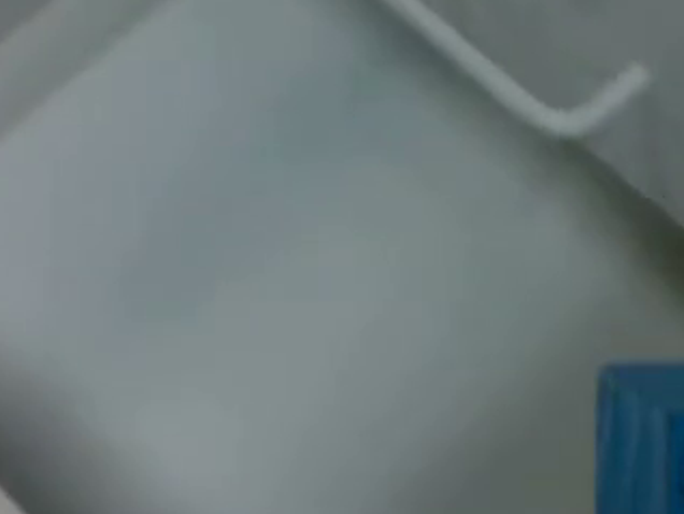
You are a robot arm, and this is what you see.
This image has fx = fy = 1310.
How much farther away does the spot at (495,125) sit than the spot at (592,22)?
0.117 m.
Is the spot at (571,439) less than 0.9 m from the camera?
Yes.
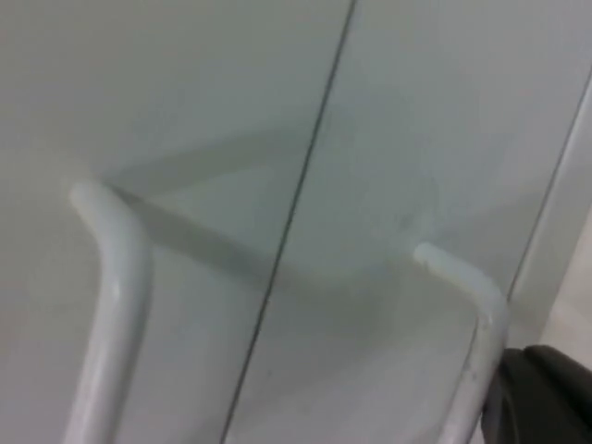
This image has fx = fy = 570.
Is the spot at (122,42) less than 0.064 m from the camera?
No.
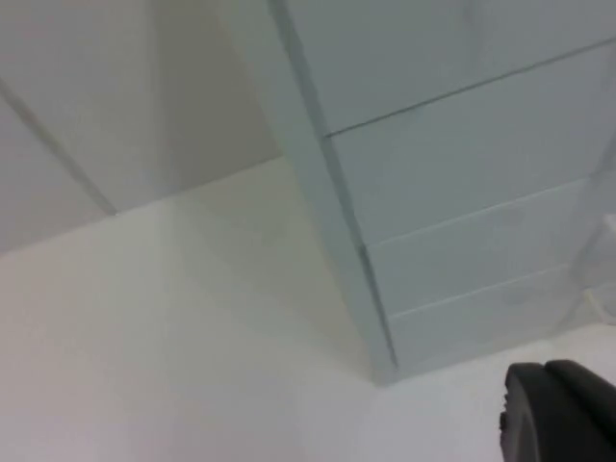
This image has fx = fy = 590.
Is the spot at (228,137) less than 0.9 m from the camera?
Yes.
